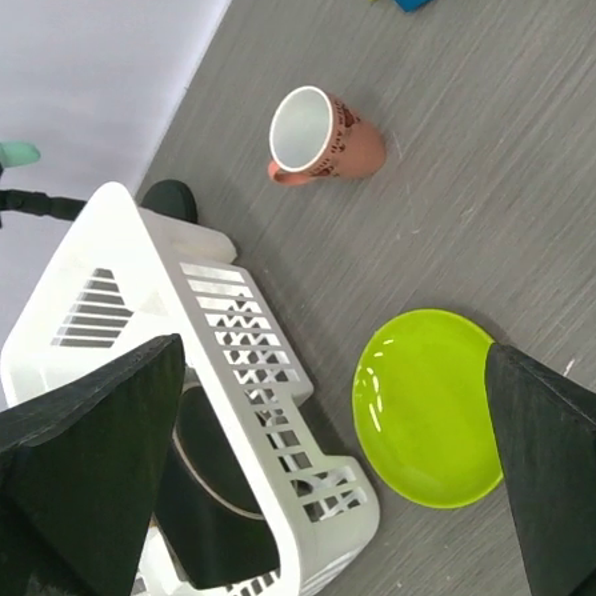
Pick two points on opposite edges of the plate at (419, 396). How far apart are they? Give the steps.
True size ≈ 15.2 cm
Edge pixels: (418, 311), (432, 506)
Size in pixels = sqrt((432 - 418)^2 + (506 - 311)^2) = 196 px
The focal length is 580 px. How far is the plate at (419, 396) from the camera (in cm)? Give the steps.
Depth = focal length * true size / size in pixels = 580 * 15.2 / 196 = 45.0 cm
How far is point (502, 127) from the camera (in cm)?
44.4
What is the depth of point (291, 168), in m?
0.462
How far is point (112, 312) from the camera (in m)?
0.676
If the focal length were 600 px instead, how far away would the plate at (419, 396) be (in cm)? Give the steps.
Depth = focal length * true size / size in pixels = 600 * 15.2 / 196 = 46.5 cm
